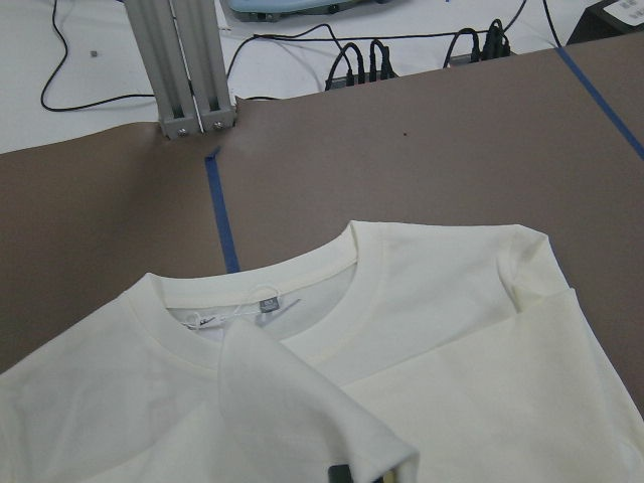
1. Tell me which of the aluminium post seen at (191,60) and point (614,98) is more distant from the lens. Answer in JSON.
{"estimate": "point (614,98)"}
